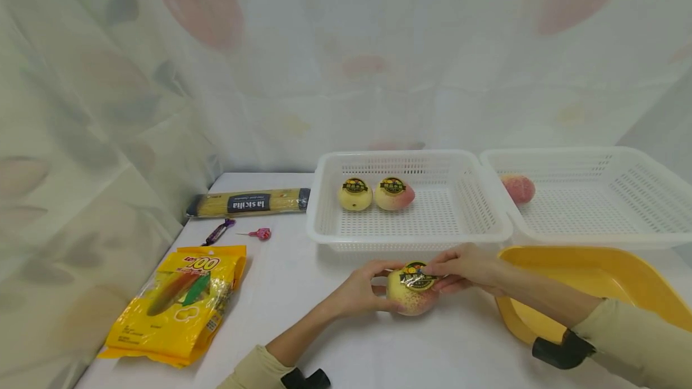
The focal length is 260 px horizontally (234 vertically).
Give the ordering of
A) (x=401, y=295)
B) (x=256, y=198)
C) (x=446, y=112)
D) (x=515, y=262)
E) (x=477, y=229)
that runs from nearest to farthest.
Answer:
(x=401, y=295), (x=515, y=262), (x=477, y=229), (x=446, y=112), (x=256, y=198)

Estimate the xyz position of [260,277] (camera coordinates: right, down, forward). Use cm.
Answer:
(-16.3, 17.5, 51.2)

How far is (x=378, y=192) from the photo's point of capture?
56.4 cm

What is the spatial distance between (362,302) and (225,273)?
247 mm

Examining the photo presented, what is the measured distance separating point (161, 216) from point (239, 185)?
1091mm

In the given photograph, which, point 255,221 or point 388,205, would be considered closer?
point 388,205

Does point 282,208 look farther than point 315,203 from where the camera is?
Yes

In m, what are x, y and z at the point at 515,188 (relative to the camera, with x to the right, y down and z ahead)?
(0.354, -0.014, 0.532)

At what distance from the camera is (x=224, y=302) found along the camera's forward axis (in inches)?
17.61

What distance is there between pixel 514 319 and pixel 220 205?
24.50 inches

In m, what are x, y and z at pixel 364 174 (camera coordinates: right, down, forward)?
(0.046, -0.055, 0.636)

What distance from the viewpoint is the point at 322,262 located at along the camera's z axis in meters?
0.52

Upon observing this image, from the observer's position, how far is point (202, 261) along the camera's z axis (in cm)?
47.9

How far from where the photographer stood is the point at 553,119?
21.35 inches

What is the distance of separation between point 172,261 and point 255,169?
1.206 feet

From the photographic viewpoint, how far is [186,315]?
1.367 ft

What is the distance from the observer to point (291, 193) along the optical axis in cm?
62.5

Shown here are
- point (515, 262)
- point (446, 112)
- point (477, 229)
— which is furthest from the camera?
point (446, 112)

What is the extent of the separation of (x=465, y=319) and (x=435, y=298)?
65 mm

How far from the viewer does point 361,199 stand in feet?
1.86

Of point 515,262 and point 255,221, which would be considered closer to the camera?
point 515,262

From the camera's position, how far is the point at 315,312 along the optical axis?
0.37 meters

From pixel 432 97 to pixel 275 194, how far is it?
0.42m
